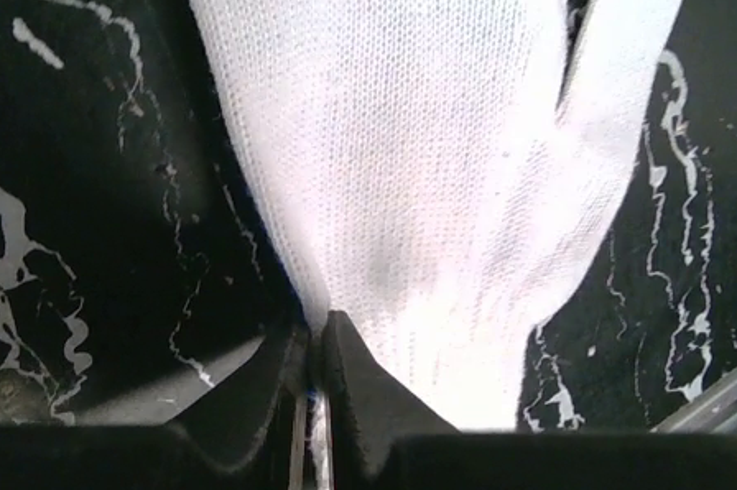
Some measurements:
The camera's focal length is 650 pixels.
Taken left-right from the claw, the white glove at (438, 175) is located 2.9 centimetres right.
The estimated depth of the white glove at (438, 175) from the camera is 15.1 centimetres.
